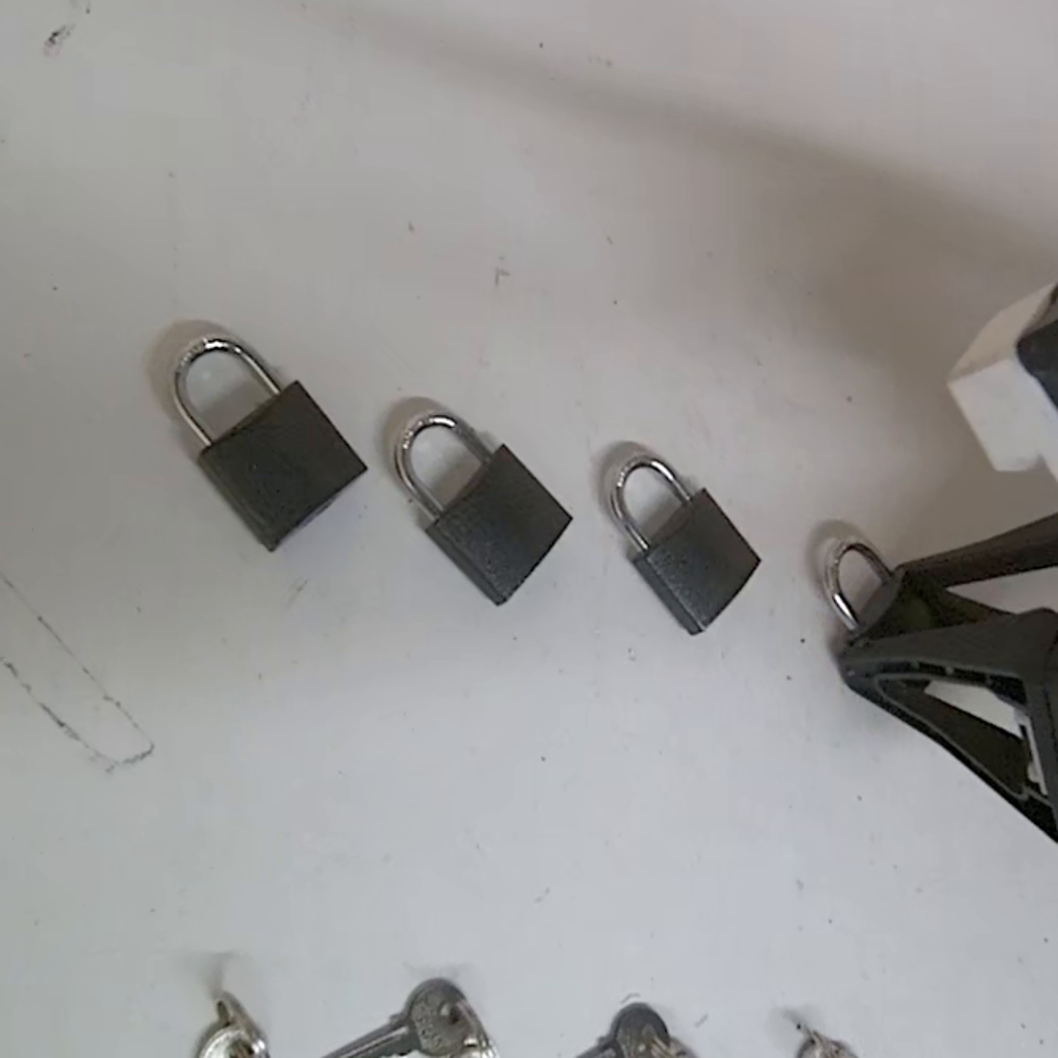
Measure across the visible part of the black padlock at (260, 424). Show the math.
Physical size ~ 3.1 cm
Endpoints: (204, 470), (304, 389)
Size in pixels = sqrt((304 - 204)**2 + (470 - 389)**2) = 129 px
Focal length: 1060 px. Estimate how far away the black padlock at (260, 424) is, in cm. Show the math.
Distance = focal length * physical size / size in pixels = 1060 * 3.1 / 129 = 25.5 cm
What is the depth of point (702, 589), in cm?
31.4
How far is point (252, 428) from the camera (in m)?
0.26
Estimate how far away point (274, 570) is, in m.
0.27
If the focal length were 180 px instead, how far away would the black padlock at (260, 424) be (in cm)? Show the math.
Distance = focal length * physical size / size in pixels = 180 * 3.1 / 129 = 4.3 cm
